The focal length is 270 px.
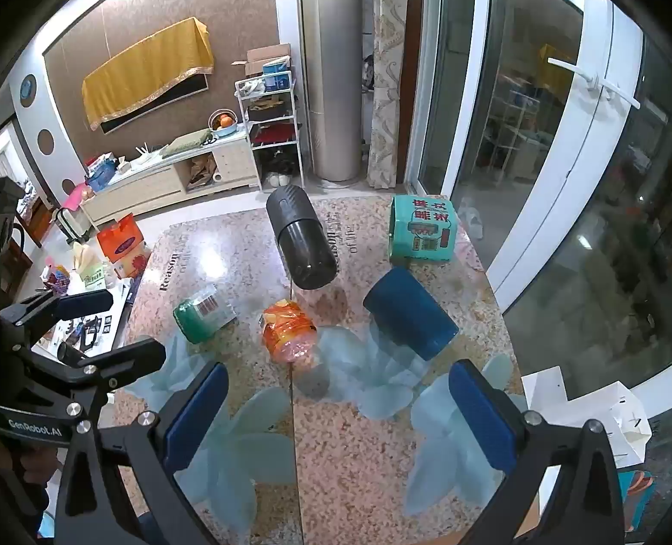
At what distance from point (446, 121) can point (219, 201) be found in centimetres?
160.3

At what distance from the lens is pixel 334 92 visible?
1246 millimetres

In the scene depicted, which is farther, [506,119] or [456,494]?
[506,119]

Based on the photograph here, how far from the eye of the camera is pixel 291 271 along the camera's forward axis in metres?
0.363

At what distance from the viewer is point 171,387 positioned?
0.304m

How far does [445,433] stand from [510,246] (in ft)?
2.330

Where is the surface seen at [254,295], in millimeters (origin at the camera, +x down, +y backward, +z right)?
(34, -394, -126)

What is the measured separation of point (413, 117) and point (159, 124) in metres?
1.833

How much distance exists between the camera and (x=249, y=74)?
1184mm

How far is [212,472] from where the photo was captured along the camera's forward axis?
9.33 inches

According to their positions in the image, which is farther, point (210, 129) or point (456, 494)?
point (210, 129)

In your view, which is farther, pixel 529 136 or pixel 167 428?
pixel 529 136

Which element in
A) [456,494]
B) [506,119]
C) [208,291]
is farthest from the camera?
[506,119]

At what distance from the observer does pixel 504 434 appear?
58 millimetres

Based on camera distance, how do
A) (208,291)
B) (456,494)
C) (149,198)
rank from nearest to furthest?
(456,494) < (208,291) < (149,198)

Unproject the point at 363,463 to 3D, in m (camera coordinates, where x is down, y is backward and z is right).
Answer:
(0.223, -0.249, 0.032)

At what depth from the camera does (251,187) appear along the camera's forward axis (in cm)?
177.1

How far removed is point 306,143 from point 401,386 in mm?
1693

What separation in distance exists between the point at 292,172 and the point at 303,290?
1552 millimetres

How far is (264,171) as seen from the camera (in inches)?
67.68

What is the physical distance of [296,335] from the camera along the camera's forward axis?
0.937 ft

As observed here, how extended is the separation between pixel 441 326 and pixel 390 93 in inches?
54.03

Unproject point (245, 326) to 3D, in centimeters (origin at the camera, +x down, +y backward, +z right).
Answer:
(7.7, -36.2, -13.2)
